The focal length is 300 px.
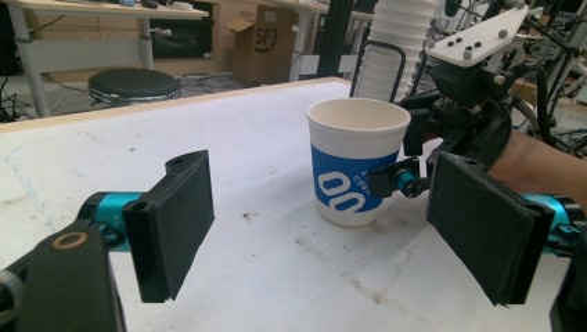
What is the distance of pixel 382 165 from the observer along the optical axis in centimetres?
22.8

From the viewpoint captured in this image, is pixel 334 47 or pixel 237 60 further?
pixel 237 60

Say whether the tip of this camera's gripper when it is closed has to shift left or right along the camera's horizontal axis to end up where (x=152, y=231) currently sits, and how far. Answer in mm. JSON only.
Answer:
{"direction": "left", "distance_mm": 40}

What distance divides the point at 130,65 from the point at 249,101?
5.579ft

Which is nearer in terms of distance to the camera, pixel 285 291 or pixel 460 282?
pixel 285 291

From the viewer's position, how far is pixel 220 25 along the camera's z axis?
8.909 ft

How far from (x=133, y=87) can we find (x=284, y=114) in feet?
2.811

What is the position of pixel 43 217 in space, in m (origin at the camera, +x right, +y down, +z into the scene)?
(-0.183, 0.038, 0.218)

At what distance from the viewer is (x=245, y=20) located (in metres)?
2.649

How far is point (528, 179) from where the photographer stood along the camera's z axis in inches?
9.76

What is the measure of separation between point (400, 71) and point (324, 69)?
3.909 feet

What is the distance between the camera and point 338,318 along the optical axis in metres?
0.185

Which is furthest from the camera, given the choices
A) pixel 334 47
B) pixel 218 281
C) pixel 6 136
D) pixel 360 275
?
pixel 334 47

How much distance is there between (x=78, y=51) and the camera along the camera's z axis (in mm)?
1558

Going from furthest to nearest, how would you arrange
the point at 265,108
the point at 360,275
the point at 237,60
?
the point at 237,60 > the point at 265,108 > the point at 360,275

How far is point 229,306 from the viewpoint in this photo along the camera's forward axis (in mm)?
181

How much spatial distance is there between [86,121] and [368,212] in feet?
1.112

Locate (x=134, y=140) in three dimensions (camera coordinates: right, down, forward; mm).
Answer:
(-177, -28, 334)

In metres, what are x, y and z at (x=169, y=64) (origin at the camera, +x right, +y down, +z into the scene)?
(-1.064, -0.869, 2.565)

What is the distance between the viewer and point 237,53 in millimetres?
2685

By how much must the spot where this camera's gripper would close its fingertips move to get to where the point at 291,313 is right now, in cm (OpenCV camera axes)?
(-1.1, 8.3, 7.0)

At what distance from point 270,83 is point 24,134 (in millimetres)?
2556

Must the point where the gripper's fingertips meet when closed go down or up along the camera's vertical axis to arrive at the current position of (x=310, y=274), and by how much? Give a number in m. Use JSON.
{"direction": "down", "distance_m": 0.069}

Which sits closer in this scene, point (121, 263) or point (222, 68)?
point (121, 263)

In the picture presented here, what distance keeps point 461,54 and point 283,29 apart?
259.2 cm

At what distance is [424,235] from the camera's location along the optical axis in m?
0.266

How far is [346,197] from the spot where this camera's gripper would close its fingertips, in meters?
0.133
